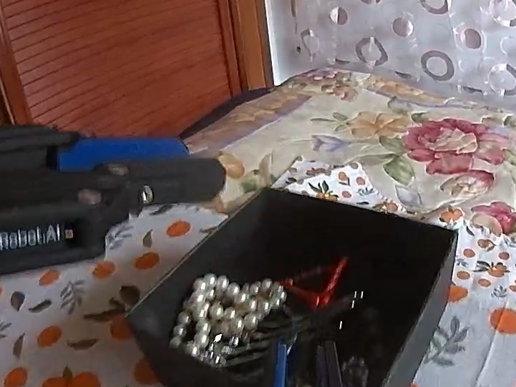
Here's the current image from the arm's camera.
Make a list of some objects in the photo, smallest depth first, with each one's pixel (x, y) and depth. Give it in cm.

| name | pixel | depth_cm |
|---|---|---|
| red hair clip | [320, 299] | 22.5 |
| white pearl necklace | [220, 315] | 23.2 |

